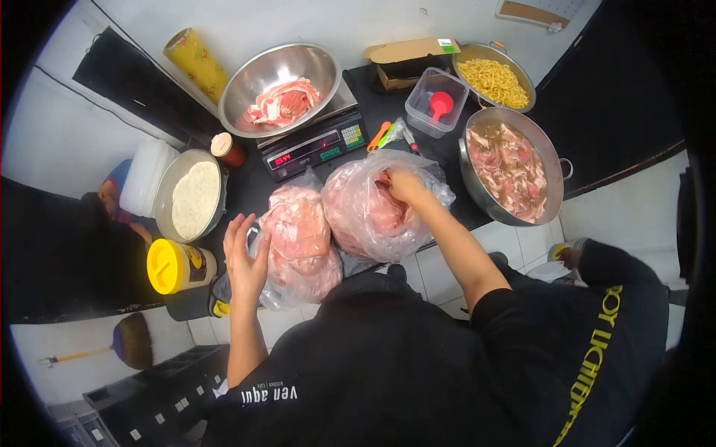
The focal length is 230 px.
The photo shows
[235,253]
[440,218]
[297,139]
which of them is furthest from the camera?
[297,139]

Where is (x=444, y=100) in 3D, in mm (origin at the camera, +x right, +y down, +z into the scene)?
(358, -460, 688)

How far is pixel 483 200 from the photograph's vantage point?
23.47 inches

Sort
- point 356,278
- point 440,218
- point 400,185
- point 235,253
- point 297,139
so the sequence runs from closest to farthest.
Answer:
point 235,253 < point 440,218 < point 400,185 < point 356,278 < point 297,139

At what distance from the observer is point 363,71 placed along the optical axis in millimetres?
748

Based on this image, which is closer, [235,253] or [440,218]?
[235,253]

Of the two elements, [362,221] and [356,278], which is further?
[356,278]

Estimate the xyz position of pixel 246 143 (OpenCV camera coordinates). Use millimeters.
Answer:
(-379, -314, 760)

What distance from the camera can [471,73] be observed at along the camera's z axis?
2.169 ft

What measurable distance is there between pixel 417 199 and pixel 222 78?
0.714 m

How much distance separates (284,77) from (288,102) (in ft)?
0.350

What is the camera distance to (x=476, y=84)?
2.145 feet

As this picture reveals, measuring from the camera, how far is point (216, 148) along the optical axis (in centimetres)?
64.6

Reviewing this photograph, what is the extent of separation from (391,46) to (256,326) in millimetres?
834

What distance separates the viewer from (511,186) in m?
0.565

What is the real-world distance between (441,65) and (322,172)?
0.632 m

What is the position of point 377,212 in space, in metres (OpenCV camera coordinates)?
(0.069, -0.032, 0.521)

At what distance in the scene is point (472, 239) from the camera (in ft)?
1.212

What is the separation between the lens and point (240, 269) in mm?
312

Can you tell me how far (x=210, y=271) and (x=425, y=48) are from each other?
103.8cm

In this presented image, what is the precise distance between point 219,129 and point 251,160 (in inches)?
6.85

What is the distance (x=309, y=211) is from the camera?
0.579 meters
